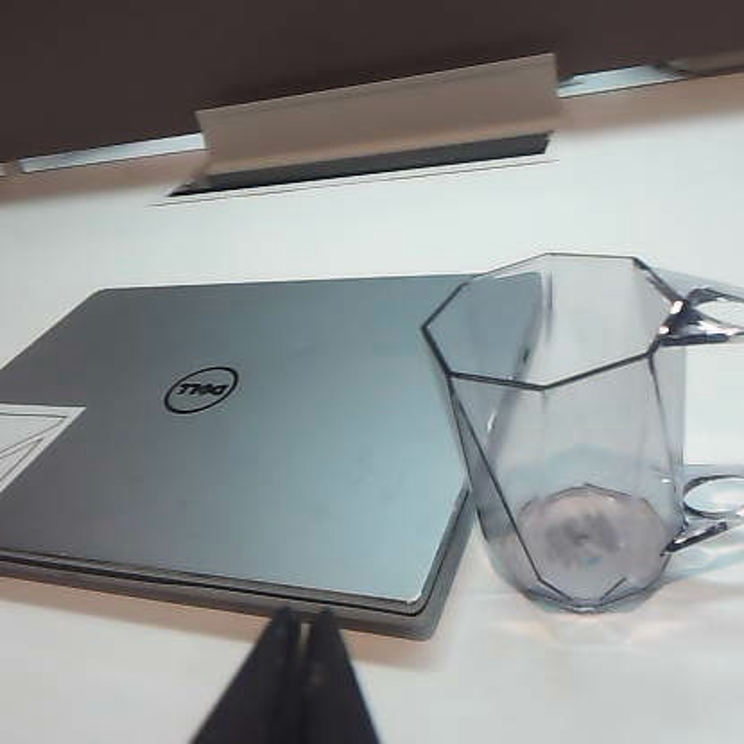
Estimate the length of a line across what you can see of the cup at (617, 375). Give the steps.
Physical size ≈ 10.9 cm
Endpoints: (583, 255), (670, 562)
Size in the image = √((670 - 583)² + (562 - 255)²) = 319 px
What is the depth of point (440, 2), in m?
0.74
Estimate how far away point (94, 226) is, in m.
0.78
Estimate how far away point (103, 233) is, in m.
0.75
